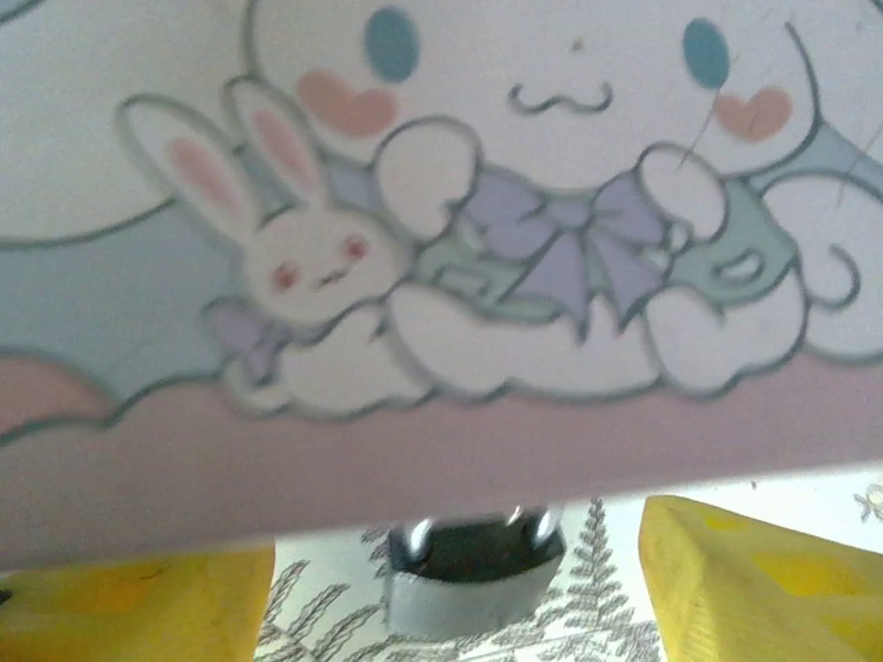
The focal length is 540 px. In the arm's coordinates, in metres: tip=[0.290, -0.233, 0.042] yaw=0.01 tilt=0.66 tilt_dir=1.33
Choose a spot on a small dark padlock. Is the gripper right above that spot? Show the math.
Small dark padlock: at (472, 568)
Going straight down, the gripper lands at: (456, 528)
Error right in the image ~ 0.003 m
Error up in the image ~ -0.007 m
Image right, in the arm's axes = (cos(yaw), sin(yaw)) = (cos(0.01), sin(0.01)) = (1.000, 0.010)
Image up, in the arm's axes = (-sin(yaw), cos(yaw)) = (-0.010, 1.000)
Move = error right * image right + error up * image up = 0.003 * (1.000, 0.010) + (-0.007) * (-0.010, 1.000) = (0.003, -0.007) m
New position = tip + move = (0.290, -0.233) + (0.003, -0.007) = (0.293, -0.240) m
Distance to move = sqrt(0.003**2 + (-0.007)**2) = 0.008 m
Lined up (within 0.02 m)? 0.008 < 0.02, so yes
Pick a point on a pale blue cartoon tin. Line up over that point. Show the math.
Pale blue cartoon tin: at (455, 276)
Going straight down, the gripper lands at: (456, 528)
Error right in the image ~ -0.009 m
Error up in the image ~ 0.030 m
Image right, in the arm's axes = (cos(yaw), sin(yaw)) = (cos(0.01), sin(0.01)) = (1.000, 0.010)
Image up, in the arm's axes = (-sin(yaw), cos(yaw)) = (-0.010, 1.000)
Move = error right * image right + error up * image up = -0.009 * (1.000, 0.010) + 0.030 * (-0.010, 1.000) = (-0.009, 0.030) m
New position = tip + move = (0.290, -0.233) + (-0.009, 0.030) = (0.281, -0.203) m
Distance to move = sqrt((-0.009)**2 + 0.030**2) = 0.031 m
Lined up already (within 0.02 m)? 0.031 >= 0.02, so no
